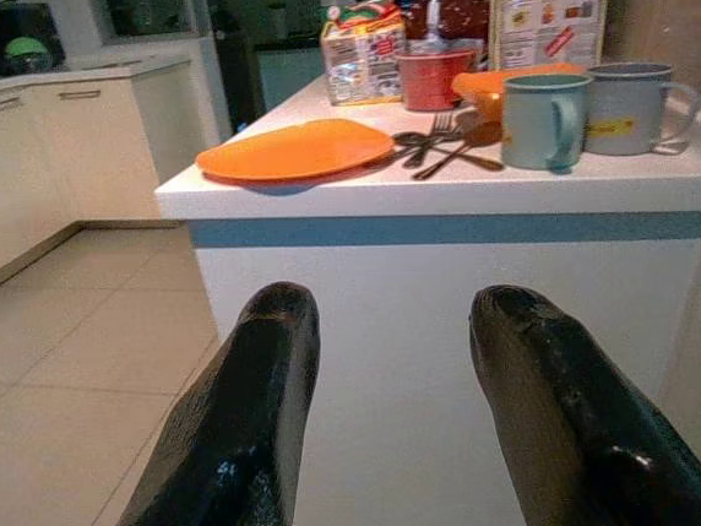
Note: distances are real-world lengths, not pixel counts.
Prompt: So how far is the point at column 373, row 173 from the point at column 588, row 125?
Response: I'd say 22.4cm.

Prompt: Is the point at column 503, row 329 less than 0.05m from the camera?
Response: No

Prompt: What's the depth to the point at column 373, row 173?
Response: It's about 52.3cm away.

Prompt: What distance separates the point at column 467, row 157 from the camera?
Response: 53.6cm.

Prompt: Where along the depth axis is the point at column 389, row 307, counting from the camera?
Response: 58.0cm.

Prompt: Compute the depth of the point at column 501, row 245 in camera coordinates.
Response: Estimated at 51.7cm.

